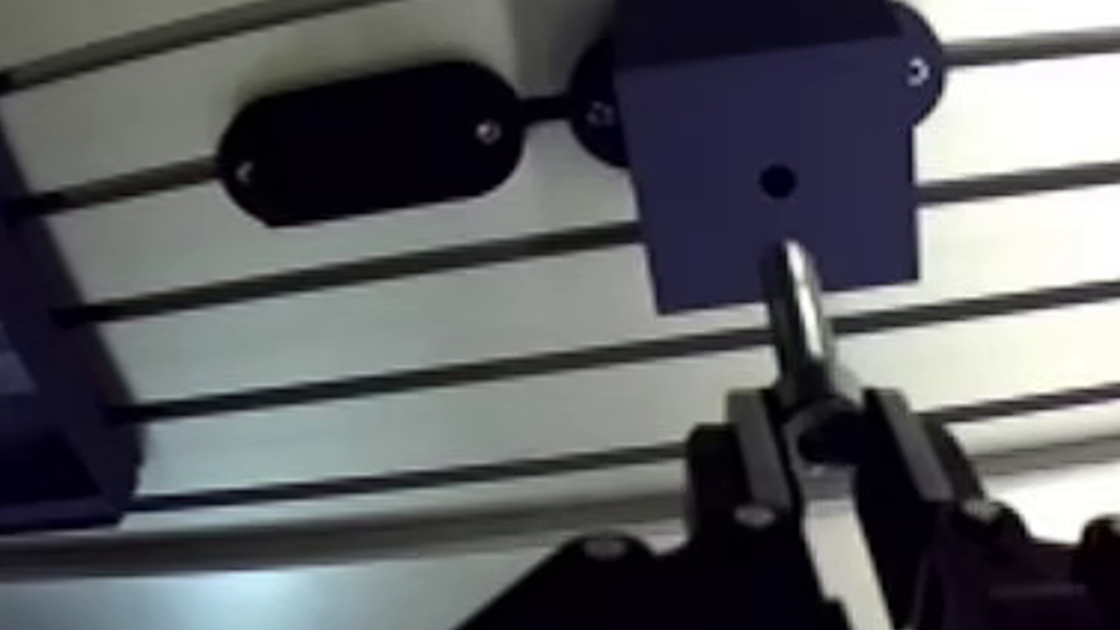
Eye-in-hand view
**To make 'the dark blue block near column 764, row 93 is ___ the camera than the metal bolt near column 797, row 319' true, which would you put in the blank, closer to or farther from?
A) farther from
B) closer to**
A

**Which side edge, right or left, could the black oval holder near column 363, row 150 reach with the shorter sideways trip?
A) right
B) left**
B

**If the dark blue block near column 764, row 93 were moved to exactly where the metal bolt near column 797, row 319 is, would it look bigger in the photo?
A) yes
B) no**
A

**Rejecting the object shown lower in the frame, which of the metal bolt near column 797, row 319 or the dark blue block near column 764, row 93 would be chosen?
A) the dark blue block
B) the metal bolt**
A

